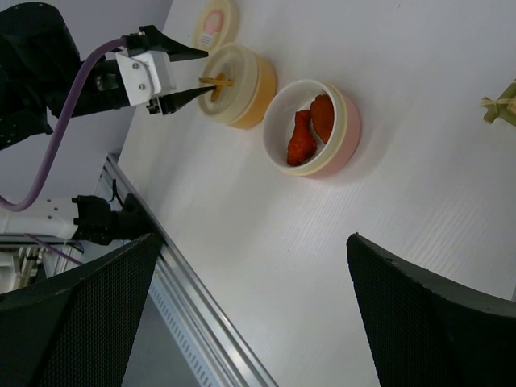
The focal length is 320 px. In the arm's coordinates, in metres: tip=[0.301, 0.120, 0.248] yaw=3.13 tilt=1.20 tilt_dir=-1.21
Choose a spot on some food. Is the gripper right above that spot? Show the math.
Food: at (301, 148)
Where the gripper would land: (407, 247)
Error right in the image ≈ -0.101 m
Error up in the image ≈ 0.118 m
Image right, in the arm's axes = (cos(yaw), sin(yaw)) = (cos(3.13), sin(3.13)) = (-1.000, 0.012)
Image up, in the arm's axes = (-sin(yaw), cos(yaw)) = (-0.012, -1.000)
Move = error right × image right + error up × image up = -0.101 × (-1.000, 0.012) + 0.118 × (-0.012, -1.000) = (0.100, -0.119) m
New position = tip + move = (0.301, 0.120) + (0.100, -0.119) = (0.401, 0.001) m
Length of the move = √(0.100² + (-0.119)²) = 0.155 m
Lined up (within 0.02 m)? 0.155 ≥ 0.02, so no
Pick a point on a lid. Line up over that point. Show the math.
Lid: at (234, 60)
Where the gripper would land: (407, 247)
Error right in the image ≈ -0.198 m
Error up in the image ≈ 0.266 m
Image right, in the arm's axes = (cos(yaw), sin(yaw)) = (cos(3.13), sin(3.13)) = (-1.000, 0.012)
Image up, in the arm's axes = (-sin(yaw), cos(yaw)) = (-0.012, -1.000)
Move = error right × image right + error up × image up = -0.198 × (-1.000, 0.012) + 0.266 × (-0.012, -1.000) = (0.195, -0.268) m
New position = tip + move = (0.301, 0.120) + (0.195, -0.268) = (0.496, -0.148) m
Length of the move = √(0.195² + (-0.268)²) = 0.331 m
Already lined up (within 0.02 m)? 0.331 ≥ 0.02, so no
